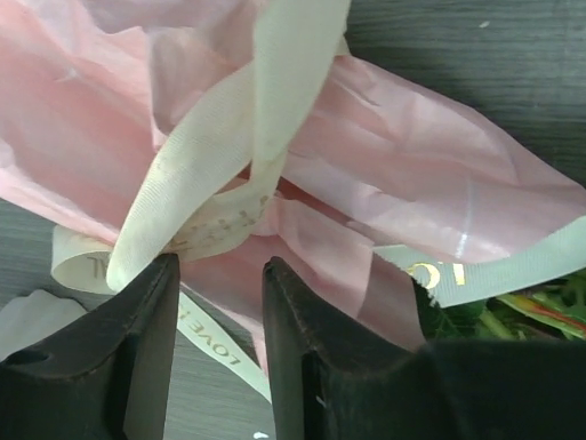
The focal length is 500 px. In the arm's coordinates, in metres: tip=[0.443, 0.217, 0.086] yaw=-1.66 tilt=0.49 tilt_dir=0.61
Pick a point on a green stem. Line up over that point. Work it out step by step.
Green stem: at (487, 318)
Going straight down, the gripper lands at: (224, 252)
Offset right in the picture ≈ 0.085 m
Offset up in the picture ≈ -0.029 m
Picture right, in the arm's axes = (cos(yaw), sin(yaw)) = (cos(-1.66), sin(-1.66)) = (-0.089, -0.996)
Picture up, in the arm's axes = (-sin(yaw), cos(yaw)) = (0.996, -0.089)
Move = offset right × picture right + offset up × picture up = 0.085 × (-0.089, -0.996) + (-0.029) × (0.996, -0.089) = (-0.036, -0.082) m
New position = tip + move = (0.443, 0.217) + (-0.036, -0.082) = (0.407, 0.135) m
Length of the move = √((-0.036)² + (-0.082)²) = 0.090 m
Lined up to begin with (within 0.02 m)? 0.090 ≥ 0.02, so no
